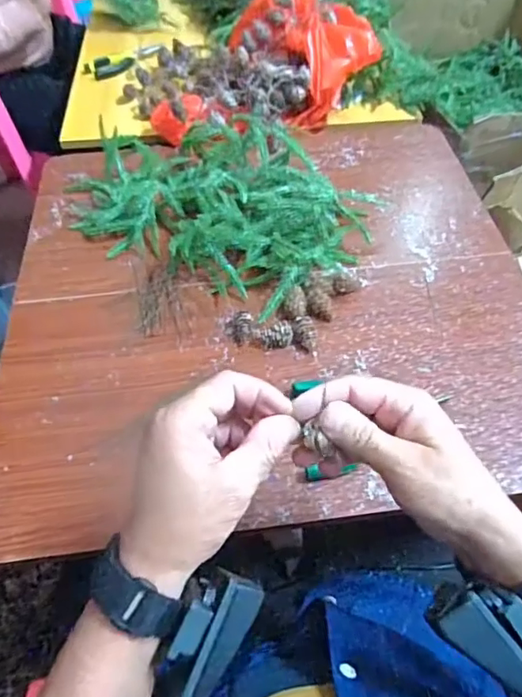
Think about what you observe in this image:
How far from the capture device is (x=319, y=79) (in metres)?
0.808

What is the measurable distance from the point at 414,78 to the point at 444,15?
24.92 inches

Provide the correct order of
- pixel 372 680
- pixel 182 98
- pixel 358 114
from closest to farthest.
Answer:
pixel 372 680
pixel 182 98
pixel 358 114

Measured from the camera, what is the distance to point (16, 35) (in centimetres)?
103.3

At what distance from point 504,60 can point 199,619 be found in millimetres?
1450

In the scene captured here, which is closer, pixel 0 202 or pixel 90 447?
pixel 90 447

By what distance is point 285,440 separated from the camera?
12.98 inches

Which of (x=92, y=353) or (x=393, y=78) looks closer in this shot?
(x=92, y=353)

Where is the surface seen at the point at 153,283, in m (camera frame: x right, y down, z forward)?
(-0.123, -0.074, 0.627)

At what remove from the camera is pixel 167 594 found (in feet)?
0.990

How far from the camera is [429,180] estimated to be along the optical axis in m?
0.723

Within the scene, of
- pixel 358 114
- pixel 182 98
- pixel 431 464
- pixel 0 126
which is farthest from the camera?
pixel 0 126

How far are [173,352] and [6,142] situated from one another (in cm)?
78.6

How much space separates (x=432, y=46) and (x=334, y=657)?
4.897 ft

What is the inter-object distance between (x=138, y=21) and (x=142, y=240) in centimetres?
69.1

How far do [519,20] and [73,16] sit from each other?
3.593ft

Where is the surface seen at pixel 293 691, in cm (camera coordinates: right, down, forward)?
(2.1, 22.2, 36.0)

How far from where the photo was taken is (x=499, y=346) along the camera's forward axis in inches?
22.41

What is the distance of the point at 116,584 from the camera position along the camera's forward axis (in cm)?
29.6

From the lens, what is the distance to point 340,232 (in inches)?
24.93

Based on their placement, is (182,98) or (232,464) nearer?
(232,464)

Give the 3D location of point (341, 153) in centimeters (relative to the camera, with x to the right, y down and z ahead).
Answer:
(11.4, -27.7, 77.0)

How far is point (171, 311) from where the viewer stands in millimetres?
603
